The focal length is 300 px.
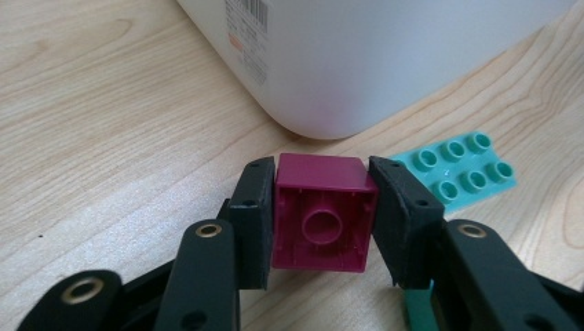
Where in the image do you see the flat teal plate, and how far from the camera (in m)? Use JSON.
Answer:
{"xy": [457, 168], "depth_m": 0.136}

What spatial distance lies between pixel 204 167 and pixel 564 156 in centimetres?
18.9

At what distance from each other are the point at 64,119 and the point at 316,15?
120mm

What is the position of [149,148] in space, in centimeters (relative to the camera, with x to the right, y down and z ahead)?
(-6.2, -0.8, 12.9)

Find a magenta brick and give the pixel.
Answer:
[320,213]

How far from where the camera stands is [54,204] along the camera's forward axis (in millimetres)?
113

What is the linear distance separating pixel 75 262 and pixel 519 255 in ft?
0.589

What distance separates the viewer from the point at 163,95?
0.469 ft

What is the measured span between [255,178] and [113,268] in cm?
6.5

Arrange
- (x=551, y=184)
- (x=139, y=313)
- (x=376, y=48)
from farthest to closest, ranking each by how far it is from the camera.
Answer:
(x=551, y=184) > (x=376, y=48) > (x=139, y=313)

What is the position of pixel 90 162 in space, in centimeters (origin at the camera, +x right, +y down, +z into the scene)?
(-8.4, -0.2, 12.3)

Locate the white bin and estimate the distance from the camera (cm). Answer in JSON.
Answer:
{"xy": [384, 62], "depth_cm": 9.2}

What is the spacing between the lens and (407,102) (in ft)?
0.459

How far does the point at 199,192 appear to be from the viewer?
12.4 cm

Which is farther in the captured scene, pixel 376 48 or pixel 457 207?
pixel 457 207

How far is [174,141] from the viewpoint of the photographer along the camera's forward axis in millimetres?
133

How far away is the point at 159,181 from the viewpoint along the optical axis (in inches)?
4.86

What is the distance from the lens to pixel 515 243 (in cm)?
13.3

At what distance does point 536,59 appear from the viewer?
7.82 inches

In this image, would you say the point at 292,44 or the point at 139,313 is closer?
the point at 139,313
